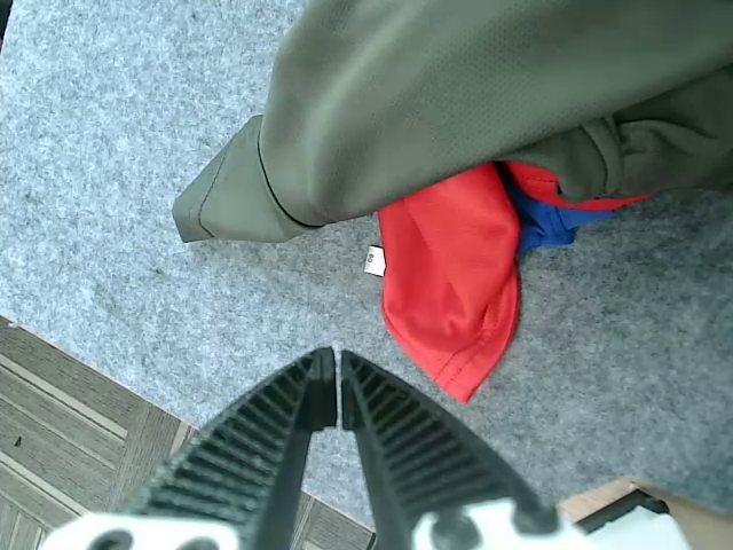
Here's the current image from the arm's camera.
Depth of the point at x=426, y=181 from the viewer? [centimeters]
16.9 cm
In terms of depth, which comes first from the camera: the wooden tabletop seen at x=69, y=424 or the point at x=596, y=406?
the point at x=596, y=406
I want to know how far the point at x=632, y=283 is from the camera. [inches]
9.0 in
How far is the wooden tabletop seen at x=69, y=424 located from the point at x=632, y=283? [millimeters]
1215 mm
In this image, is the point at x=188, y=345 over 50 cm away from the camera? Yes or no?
no
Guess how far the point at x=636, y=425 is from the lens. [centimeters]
23.3 cm
